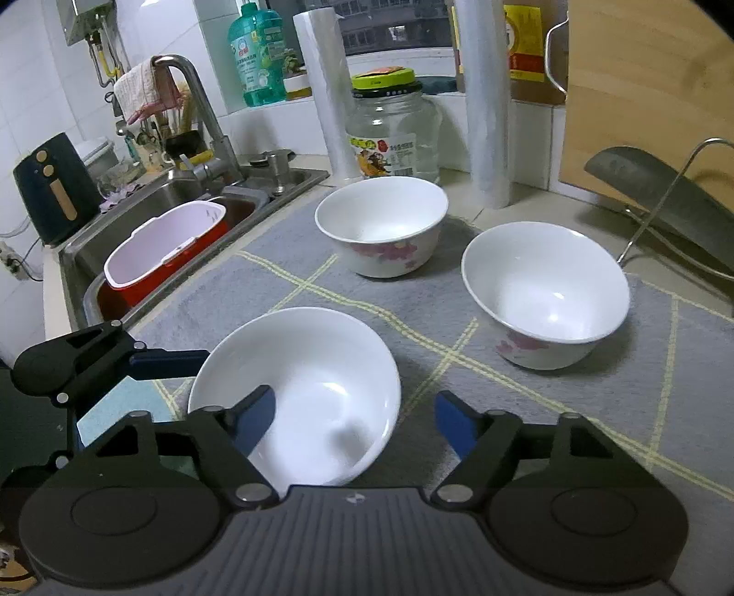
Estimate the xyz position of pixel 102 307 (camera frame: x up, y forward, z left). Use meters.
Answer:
(0.010, 0.412, 0.381)

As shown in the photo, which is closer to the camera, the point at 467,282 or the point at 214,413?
the point at 214,413

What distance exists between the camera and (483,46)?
220 millimetres

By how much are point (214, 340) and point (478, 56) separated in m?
0.349

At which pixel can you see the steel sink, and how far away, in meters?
(152, 206), 0.787 meters

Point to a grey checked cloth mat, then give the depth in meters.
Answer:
[321,257], 0.325 meters

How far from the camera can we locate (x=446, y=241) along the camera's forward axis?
0.300m

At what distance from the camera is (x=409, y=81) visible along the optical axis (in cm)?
30.7

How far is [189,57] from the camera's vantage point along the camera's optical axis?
0.566 meters

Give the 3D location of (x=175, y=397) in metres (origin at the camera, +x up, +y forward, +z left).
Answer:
(-0.065, 0.234, 0.139)

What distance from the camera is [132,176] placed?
2.972 feet

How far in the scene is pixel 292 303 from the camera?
28.7 centimetres

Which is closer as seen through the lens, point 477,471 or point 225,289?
point 477,471

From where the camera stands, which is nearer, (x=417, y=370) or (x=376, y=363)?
(x=376, y=363)

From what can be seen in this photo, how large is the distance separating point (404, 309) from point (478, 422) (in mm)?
164

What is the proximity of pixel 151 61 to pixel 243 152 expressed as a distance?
1.111ft

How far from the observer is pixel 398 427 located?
7.53 inches

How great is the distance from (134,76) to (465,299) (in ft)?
2.096

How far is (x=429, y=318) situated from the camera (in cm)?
24.5
